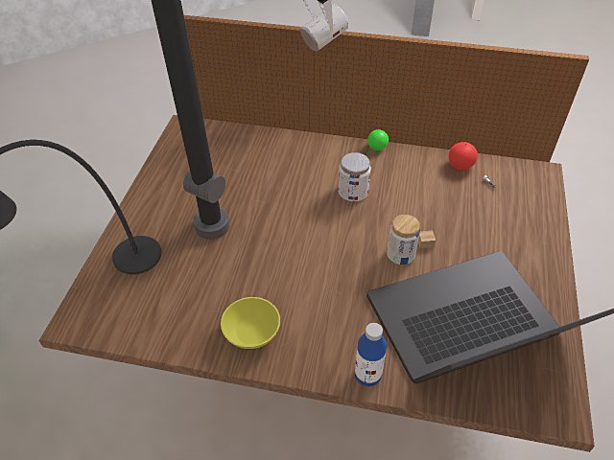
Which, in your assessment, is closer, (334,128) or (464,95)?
(464,95)

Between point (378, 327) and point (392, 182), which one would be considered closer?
point (378, 327)

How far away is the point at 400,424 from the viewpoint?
1.755 m

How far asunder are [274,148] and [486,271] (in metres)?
0.672

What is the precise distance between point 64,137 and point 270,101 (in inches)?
50.34

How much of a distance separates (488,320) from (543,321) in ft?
0.377

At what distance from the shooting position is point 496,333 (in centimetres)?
123.5

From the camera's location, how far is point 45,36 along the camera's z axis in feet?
10.096

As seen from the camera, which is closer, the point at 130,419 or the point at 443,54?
the point at 443,54

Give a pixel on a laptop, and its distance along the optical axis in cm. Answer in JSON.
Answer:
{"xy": [463, 315], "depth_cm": 126.5}

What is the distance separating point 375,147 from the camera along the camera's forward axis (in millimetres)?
1621

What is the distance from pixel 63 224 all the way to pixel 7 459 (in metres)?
0.917

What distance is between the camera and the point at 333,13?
1.537 m

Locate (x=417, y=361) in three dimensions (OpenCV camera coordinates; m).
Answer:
(0.222, 0.264, 1.192)

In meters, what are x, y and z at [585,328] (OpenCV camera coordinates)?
(0.924, 0.326, 1.974)

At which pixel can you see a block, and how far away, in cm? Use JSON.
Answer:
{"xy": [426, 239], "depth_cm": 139.6}

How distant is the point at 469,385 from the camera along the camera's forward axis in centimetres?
116.9

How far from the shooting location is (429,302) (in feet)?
4.232

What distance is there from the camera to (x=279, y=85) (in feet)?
5.873
